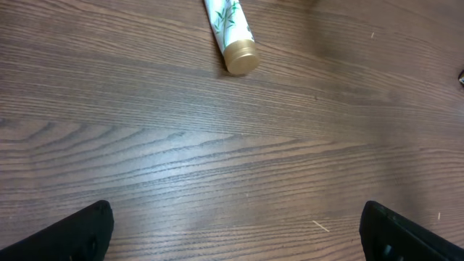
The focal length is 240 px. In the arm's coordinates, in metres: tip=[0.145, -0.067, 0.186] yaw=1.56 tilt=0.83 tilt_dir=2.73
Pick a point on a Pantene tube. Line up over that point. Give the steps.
Pantene tube: pixel (228, 21)
Where the gripper would land: (164, 205)
Gap right in the picture ≈ 0.059 m
Gap up in the picture ≈ 0.249 m
Picture right, in the arm's axes = (cos(yaw), sin(yaw)) = (cos(1.56), sin(1.56)) = (0.011, 1.000)
Picture up, in the arm's axes = (-sin(yaw), cos(yaw)) = (-1.000, 0.011)
Move = gap right * picture right + gap up * picture up = 0.059 * (0.011, 1.000) + 0.249 * (-1.000, 0.011) = (-0.248, 0.062) m
Goal = tip + move = (0.145, -0.067) + (-0.248, 0.062) = (-0.103, -0.005) m
Distance to move = sqrt((-0.248)^2 + 0.062^2) = 0.256 m
Lined up to begin with (within 0.02 m)? 0.256 >= 0.02, so no
